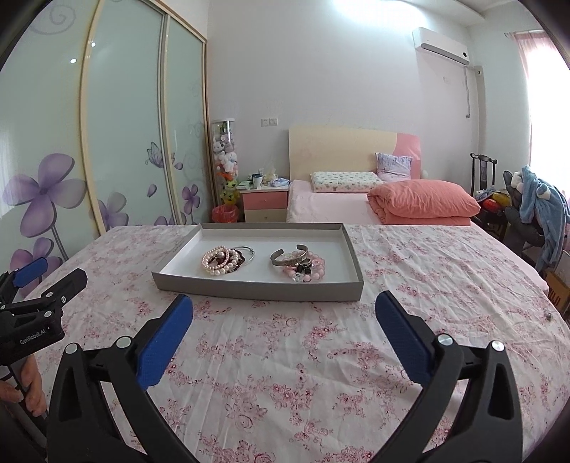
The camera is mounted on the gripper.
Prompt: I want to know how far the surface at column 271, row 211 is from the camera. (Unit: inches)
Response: ~83.9 inches

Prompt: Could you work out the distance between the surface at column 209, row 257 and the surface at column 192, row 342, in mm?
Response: ~188 millimetres

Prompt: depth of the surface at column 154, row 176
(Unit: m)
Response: ~1.347 metres

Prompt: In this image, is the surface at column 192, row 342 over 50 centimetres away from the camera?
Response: nope

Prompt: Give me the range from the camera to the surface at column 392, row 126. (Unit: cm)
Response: ~202.1 centimetres

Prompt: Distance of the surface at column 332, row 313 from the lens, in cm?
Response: ~27.1 centimetres

